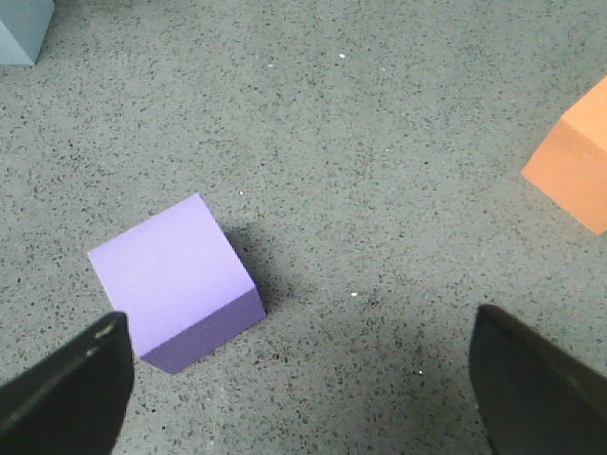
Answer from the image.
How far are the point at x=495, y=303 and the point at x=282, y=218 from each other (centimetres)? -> 13.6 centimetres.
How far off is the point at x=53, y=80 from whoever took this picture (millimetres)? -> 363 millimetres.
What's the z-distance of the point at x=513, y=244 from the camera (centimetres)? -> 30.9 centimetres.
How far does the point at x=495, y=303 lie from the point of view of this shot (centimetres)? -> 29.5 centimetres.
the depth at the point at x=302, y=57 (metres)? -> 0.368 metres.
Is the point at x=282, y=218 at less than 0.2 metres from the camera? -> No.
